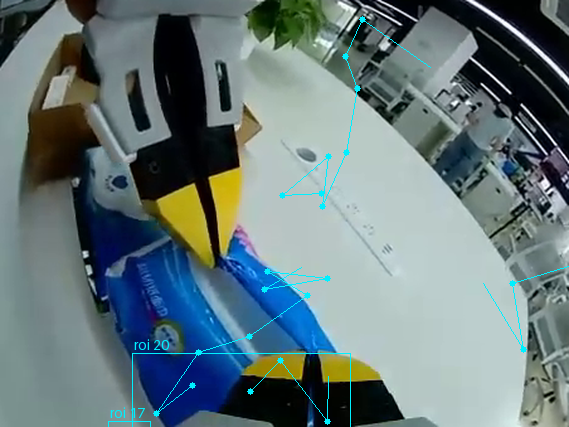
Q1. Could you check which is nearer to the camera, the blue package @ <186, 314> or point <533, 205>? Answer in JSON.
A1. {"estimate": "blue package @ <186, 314>"}

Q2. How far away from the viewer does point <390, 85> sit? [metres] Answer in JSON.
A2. {"estimate_m": 2.803}

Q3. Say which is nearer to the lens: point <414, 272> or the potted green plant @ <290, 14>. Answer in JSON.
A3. {"estimate": "point <414, 272>"}

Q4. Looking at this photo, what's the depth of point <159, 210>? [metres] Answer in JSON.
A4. {"estimate_m": 0.106}

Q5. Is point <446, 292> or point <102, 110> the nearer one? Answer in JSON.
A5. {"estimate": "point <102, 110>"}

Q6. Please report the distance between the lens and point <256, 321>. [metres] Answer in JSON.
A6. {"estimate_m": 0.125}

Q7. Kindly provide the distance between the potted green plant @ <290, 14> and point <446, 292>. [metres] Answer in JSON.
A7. {"estimate_m": 0.708}

